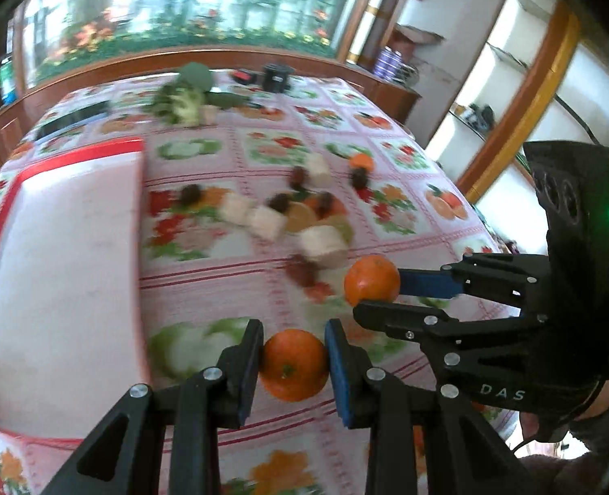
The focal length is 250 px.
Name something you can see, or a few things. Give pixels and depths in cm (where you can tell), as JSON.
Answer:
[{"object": "red-rimmed white tray", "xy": [9, 209]}, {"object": "flowered tablecloth", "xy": [224, 283], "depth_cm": 18.4}]

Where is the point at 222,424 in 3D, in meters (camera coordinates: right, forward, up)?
(-0.026, 0.062, -0.056)

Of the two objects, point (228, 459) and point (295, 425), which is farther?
point (295, 425)

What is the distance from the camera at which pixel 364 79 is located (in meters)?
1.189

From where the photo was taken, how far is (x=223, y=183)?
0.820 feet

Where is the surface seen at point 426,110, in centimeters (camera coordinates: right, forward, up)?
(80.6, 132.3, 90.8)

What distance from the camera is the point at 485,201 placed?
109.2cm

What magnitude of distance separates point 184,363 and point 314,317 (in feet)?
0.338

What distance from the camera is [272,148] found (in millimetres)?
314

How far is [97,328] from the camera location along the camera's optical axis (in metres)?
0.127

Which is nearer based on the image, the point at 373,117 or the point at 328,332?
the point at 328,332

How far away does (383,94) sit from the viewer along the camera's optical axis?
125.3 centimetres

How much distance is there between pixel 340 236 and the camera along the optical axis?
210mm

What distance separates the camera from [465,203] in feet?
1.208

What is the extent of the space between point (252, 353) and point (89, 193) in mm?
255

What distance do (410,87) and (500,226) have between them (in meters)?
1.071

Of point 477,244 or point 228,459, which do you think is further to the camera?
point 477,244

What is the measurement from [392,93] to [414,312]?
5.226 ft
